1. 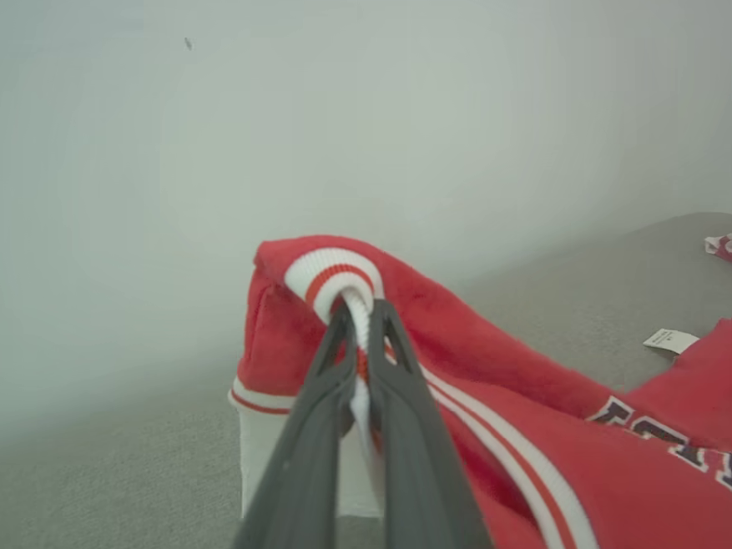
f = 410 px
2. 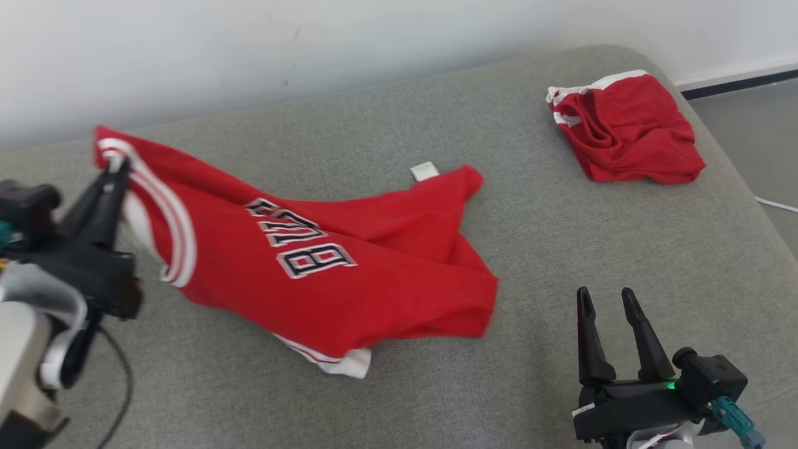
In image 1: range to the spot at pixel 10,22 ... 30 centimeters.
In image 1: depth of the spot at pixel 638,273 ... 48 centimeters.
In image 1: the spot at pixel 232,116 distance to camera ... 39 centimeters.
